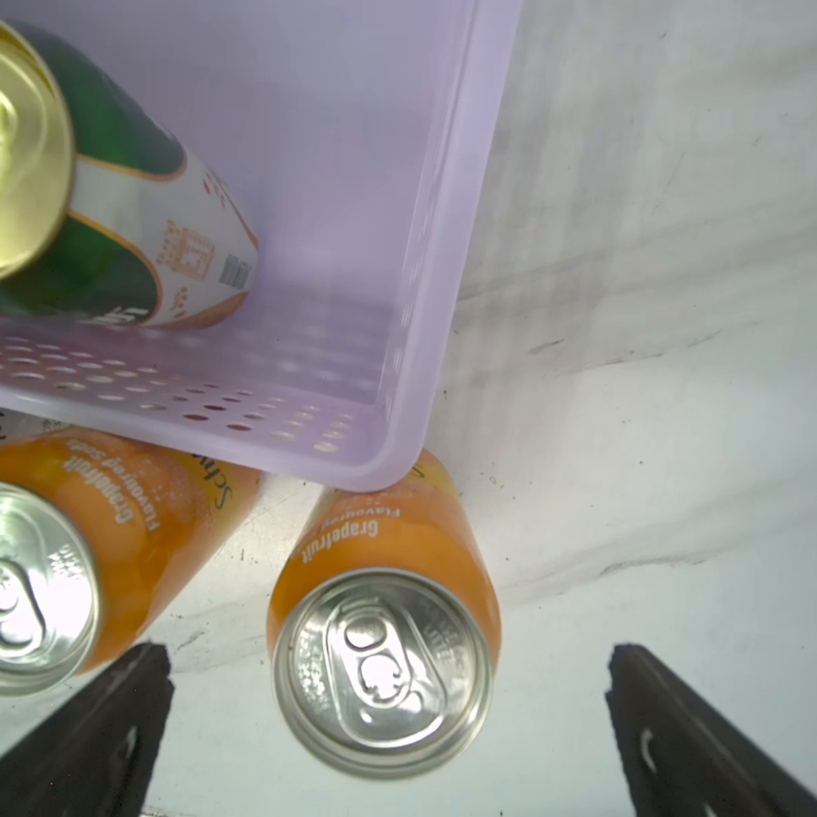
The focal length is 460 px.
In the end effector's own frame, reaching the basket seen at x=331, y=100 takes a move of 2.6 cm to the left, 11.0 cm up and 16.8 cm forward.
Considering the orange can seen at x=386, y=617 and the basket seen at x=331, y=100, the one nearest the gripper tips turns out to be the orange can.
